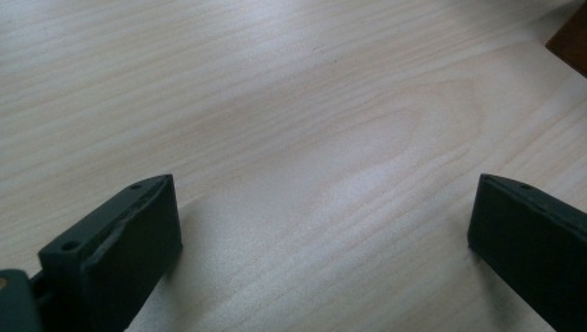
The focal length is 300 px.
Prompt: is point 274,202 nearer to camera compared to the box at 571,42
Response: yes

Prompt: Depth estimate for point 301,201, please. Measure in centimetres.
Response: 10.3 centimetres

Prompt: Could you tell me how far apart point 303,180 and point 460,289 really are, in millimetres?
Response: 59 millimetres

